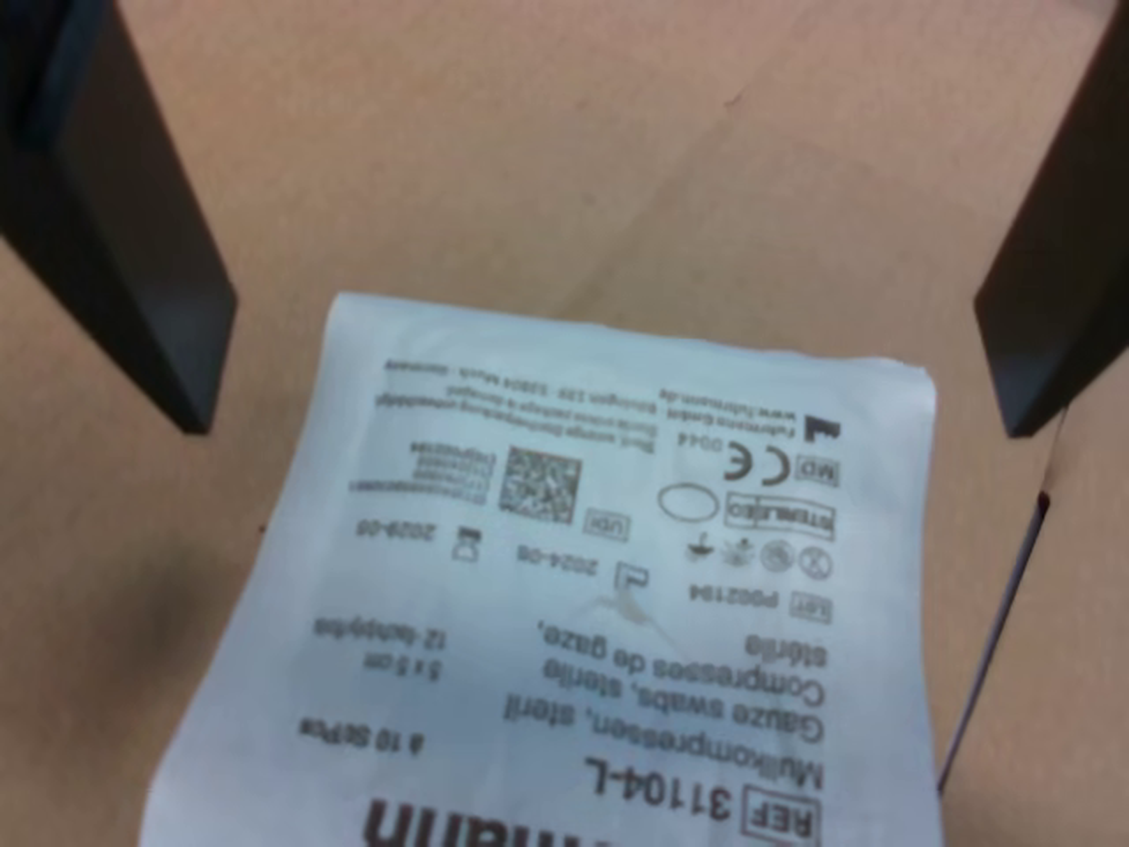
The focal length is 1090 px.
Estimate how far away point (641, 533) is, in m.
0.117
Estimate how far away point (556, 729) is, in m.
0.103
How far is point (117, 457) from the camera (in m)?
0.147
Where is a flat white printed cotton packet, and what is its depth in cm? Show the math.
Location: (583, 616)
Opposite edges: (253, 570), (919, 570)
Size in pixels = 919 − 253 = 666 px
Physical size ≈ 7.2 cm
Distance = focal length × physical size ÷ size in pixels = 1090 × 7.2 ÷ 666 = 11.8 cm
